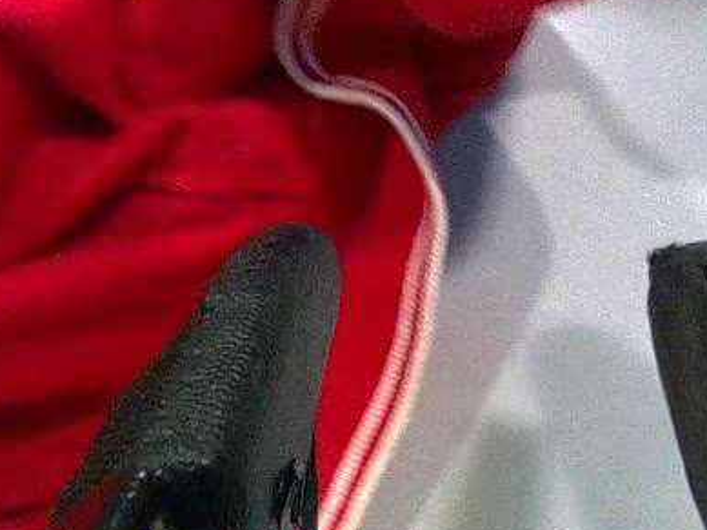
* **viewer distance to the spot at pixel (220, 118):** 0.15m.
* **viewer distance to the spot at pixel (566, 483):** 0.14m.
* **viewer distance to the spot at pixel (527, 440):** 0.14m.
* **viewer distance to the spot at pixel (189, 131):** 0.15m.
* **viewer distance to the spot at pixel (179, 53):** 0.14m.
